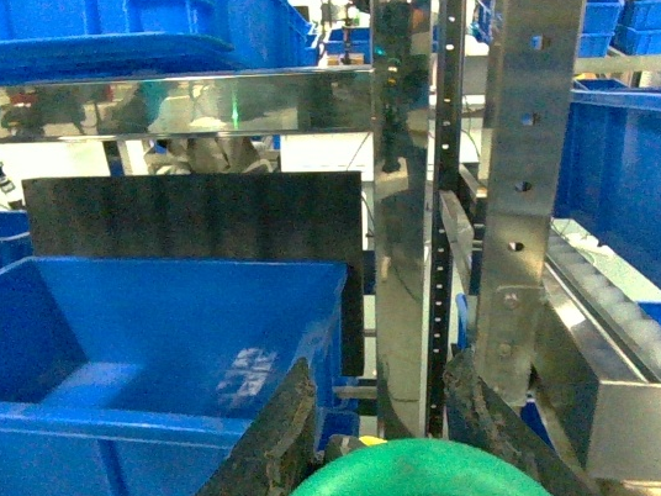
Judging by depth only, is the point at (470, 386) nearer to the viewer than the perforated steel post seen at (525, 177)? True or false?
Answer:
true
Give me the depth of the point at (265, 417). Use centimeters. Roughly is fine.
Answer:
7
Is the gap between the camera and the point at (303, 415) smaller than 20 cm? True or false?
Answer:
true
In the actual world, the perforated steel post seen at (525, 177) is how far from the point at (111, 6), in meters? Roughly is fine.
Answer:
0.29
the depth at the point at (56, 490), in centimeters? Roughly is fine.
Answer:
37
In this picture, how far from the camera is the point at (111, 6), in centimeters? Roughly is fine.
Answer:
31
